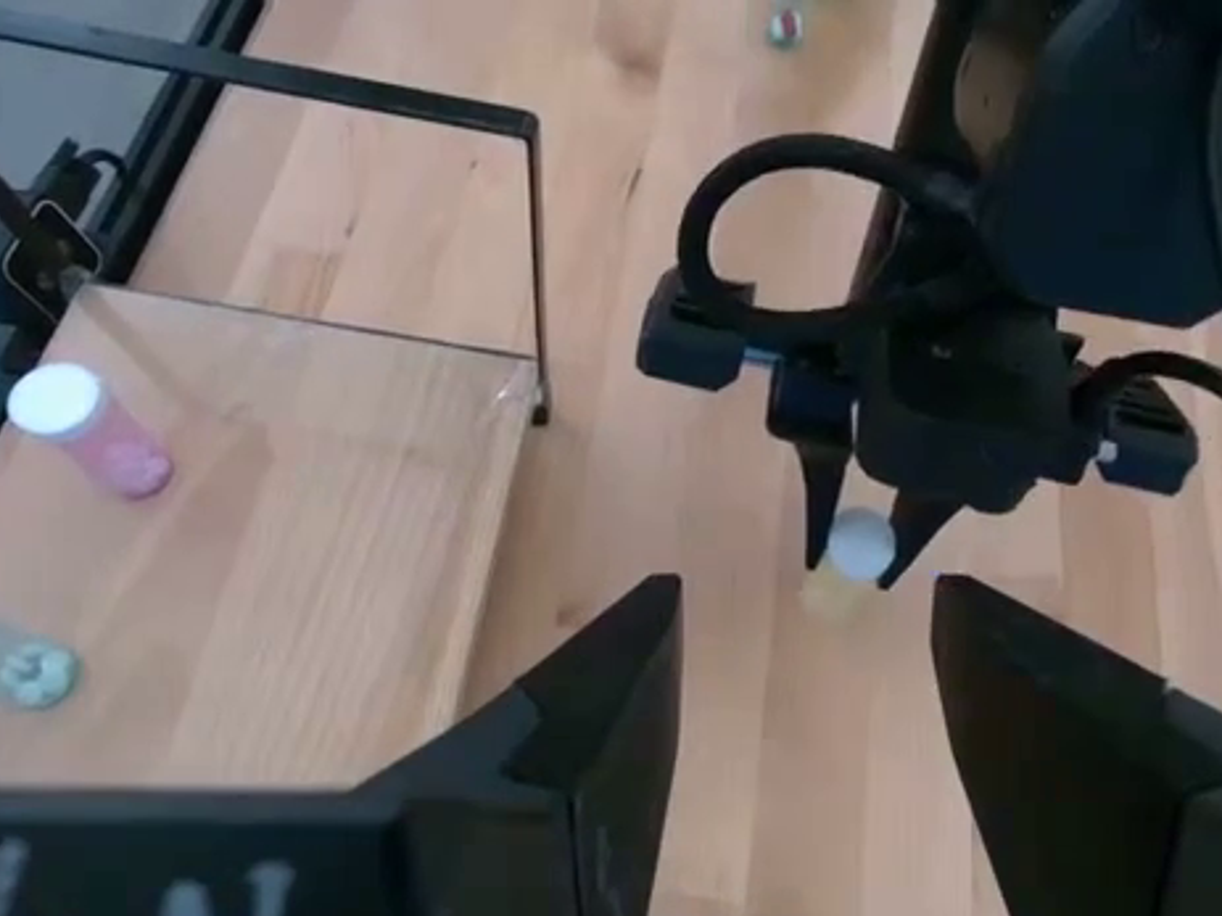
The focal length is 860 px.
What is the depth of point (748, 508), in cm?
40.7
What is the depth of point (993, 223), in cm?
17.0
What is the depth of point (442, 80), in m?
0.492
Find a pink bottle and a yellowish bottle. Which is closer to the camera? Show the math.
Pink bottle: at (69, 413), depth ≈ 27.4 cm
Yellowish bottle: at (856, 563), depth ≈ 31.8 cm
Compare the depths: 27.4 < 31.8
Closer to the camera: pink bottle
